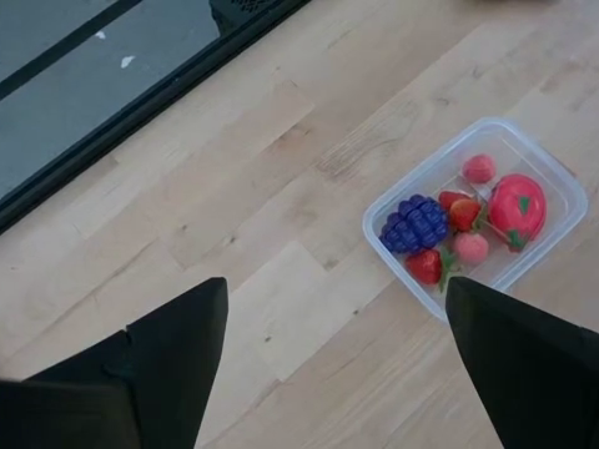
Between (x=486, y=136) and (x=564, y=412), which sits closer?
(x=564, y=412)

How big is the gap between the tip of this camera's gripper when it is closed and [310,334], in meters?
0.274

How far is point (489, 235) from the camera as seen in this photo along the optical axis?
14.80 inches

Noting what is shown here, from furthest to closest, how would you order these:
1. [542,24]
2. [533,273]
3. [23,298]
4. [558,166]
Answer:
[542,24] > [23,298] > [533,273] > [558,166]

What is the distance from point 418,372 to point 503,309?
0.302 metres

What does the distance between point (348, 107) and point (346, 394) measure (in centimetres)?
28.8

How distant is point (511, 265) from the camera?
37.0 centimetres

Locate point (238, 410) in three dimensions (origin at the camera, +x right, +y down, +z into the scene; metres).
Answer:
(-0.054, 0.165, 0.356)

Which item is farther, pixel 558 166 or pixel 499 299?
pixel 558 166

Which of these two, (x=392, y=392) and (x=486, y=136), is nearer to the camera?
(x=392, y=392)

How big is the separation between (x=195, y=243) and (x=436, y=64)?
12.78 inches

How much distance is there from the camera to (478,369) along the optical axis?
0.090m

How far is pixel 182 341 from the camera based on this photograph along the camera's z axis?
0.077 meters

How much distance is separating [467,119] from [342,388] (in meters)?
0.301

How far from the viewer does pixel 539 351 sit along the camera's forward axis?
0.070 meters

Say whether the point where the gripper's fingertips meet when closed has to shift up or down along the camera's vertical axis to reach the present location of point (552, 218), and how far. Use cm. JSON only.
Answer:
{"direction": "up", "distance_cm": 2.5}

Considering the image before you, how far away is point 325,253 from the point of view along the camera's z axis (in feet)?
1.286

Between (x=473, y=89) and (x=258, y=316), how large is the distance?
12.96 inches

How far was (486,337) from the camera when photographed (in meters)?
0.087

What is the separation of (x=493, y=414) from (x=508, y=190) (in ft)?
1.008

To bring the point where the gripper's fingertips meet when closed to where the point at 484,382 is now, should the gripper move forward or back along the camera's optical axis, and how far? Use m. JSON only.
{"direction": "back", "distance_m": 0.021}

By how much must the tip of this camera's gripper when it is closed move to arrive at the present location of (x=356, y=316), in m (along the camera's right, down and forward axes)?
(0.041, 0.065, 0.264)

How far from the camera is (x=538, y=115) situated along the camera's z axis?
421 mm

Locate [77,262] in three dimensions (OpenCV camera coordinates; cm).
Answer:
(-22.2, 3.8, 40.5)

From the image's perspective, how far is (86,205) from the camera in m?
0.422

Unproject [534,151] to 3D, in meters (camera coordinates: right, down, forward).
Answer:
(0.211, -0.065, 0.357)

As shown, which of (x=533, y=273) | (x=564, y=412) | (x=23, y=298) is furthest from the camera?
(x=23, y=298)
